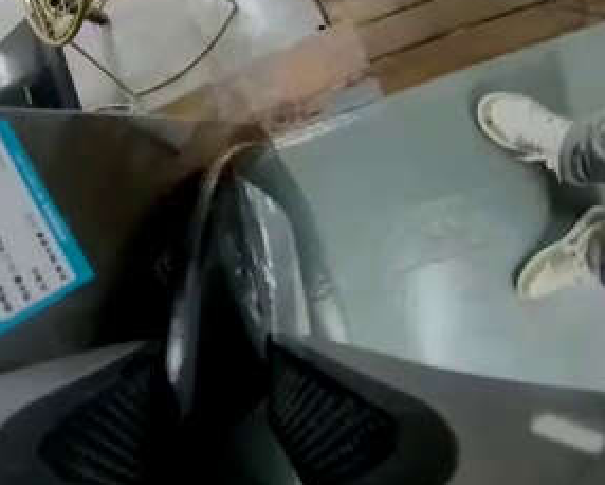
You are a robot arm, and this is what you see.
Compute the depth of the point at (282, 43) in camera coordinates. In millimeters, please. Around 813 millimeters.
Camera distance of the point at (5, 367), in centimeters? Around 5.7 centimeters.
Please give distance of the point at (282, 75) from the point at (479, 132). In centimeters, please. Around 41.5 centimeters.
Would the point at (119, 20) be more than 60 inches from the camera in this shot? No.
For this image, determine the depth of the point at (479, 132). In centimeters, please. Around 61.5 centimeters.
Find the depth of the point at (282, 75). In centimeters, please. Around 59.1 centimeters.
